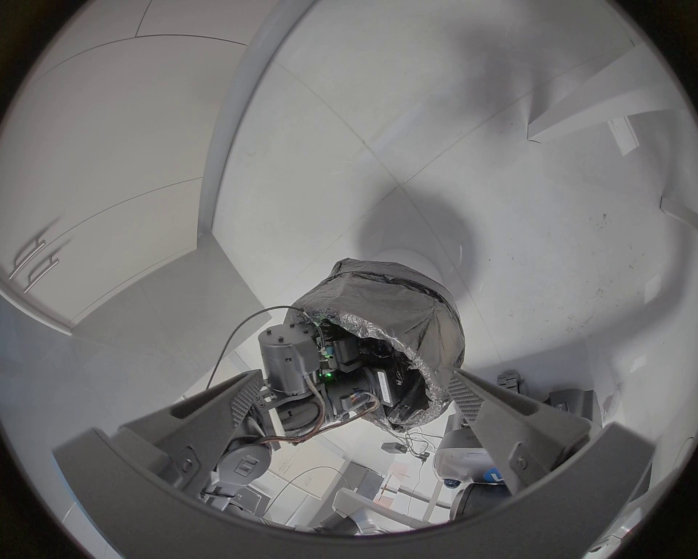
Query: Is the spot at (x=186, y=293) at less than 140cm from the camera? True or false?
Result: true
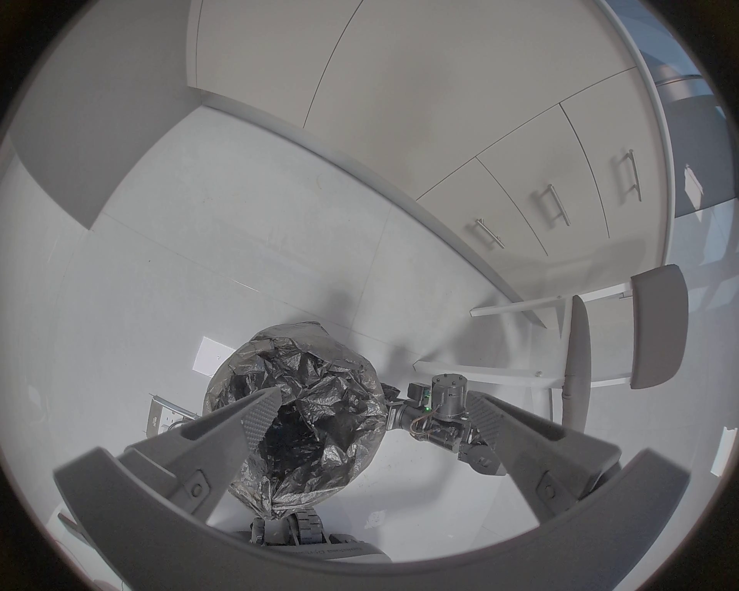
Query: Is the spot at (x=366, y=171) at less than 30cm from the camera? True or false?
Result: false
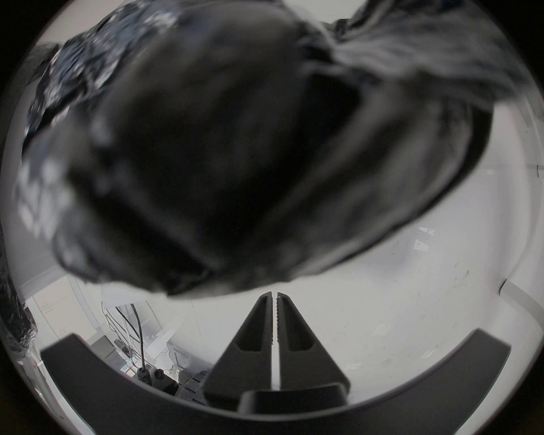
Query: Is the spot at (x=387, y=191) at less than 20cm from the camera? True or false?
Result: true
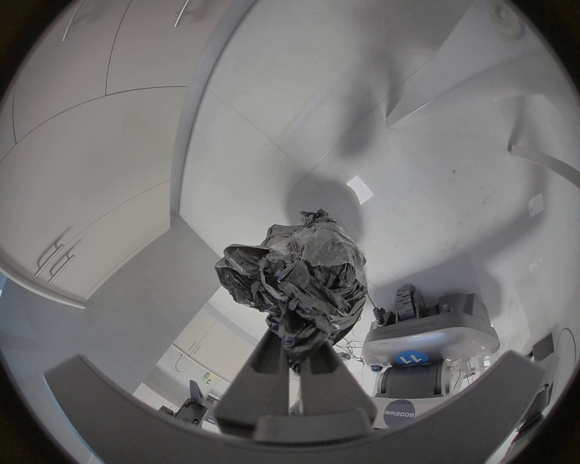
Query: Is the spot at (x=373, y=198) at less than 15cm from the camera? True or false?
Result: false
